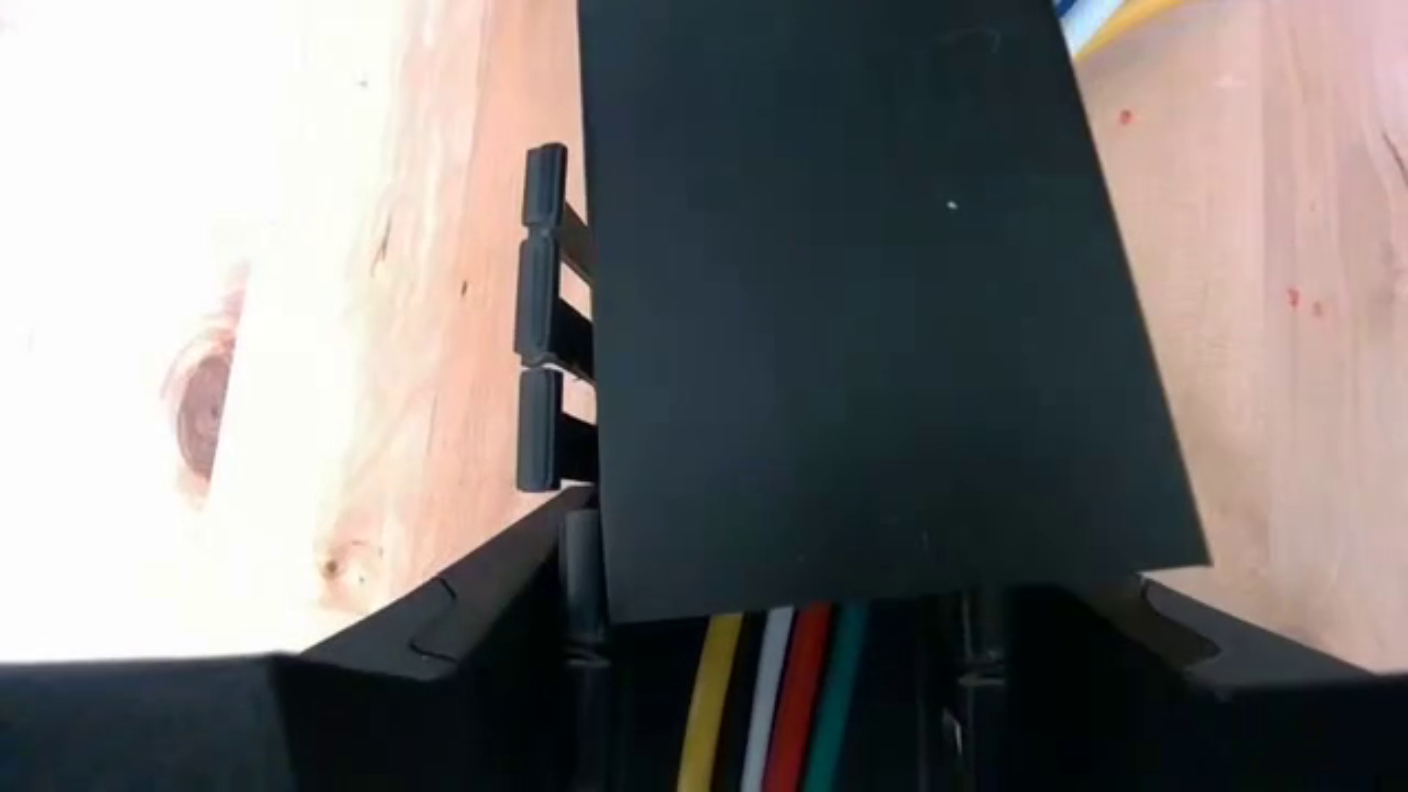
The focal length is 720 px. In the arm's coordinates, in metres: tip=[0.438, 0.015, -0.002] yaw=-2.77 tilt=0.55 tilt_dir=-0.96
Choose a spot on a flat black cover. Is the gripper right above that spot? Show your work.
Flat black cover: at (859, 309)
Where the gripper would land: (775, 526)
Offset right in the image ≈ 0.012 m
Offset up in the image ≈ 0.021 m
Image right, in the arm's axes = (cos(yaw), sin(yaw)) = (cos(-2.77), sin(-2.77)) = (-0.932, -0.363)
Image up, in the arm's axes = (-sin(yaw), cos(yaw)) = (0.363, -0.932)
Move = offset right · image right + offset up · image up = 0.012 · (-0.932, -0.363) + 0.021 · (0.363, -0.932) = (-0.004, -0.024) m
Target = tip + move = (0.438, 0.015) + (-0.004, -0.024) = (0.434, -0.009) m
Distance to move = √((-0.004)² + (-0.024)²) = 0.024 m
Lined up (within 0.02 m)? 0.024 ≥ 0.02, so no
